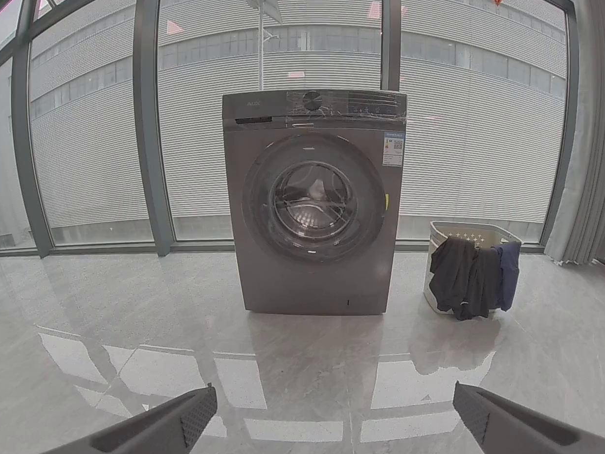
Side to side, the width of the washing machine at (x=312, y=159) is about 0.583 m.
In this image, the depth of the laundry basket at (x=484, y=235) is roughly 1.131 m.
